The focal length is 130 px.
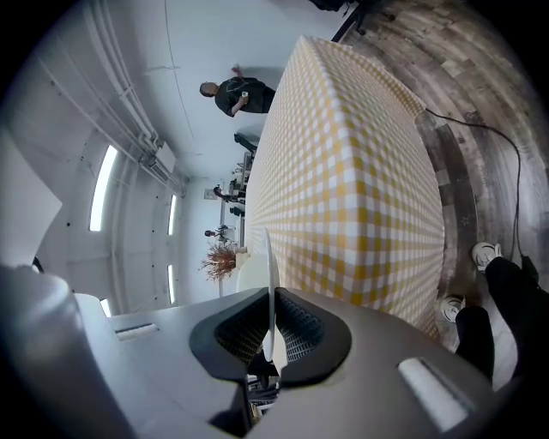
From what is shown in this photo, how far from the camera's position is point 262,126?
2.362 metres

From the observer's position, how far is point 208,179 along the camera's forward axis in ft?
15.780

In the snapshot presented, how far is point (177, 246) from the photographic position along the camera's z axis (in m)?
4.103

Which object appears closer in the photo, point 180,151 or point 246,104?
point 246,104

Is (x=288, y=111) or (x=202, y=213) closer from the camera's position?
(x=288, y=111)

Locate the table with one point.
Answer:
(343, 171)

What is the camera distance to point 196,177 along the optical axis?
4.658 meters

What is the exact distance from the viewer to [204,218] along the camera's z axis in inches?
179.87

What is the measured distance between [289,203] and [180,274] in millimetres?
5523

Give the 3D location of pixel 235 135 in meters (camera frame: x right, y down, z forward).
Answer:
(-0.884, -1.949, 2.532)

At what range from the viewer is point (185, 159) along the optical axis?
133.75 inches

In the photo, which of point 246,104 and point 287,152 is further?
point 246,104

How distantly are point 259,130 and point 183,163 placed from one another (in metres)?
2.988

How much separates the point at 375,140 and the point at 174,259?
5.647 metres

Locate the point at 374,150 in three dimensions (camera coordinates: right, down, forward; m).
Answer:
(0.100, -0.071, 0.101)

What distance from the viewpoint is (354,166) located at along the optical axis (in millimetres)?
92

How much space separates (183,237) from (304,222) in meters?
5.338

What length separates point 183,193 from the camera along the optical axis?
14.440 feet
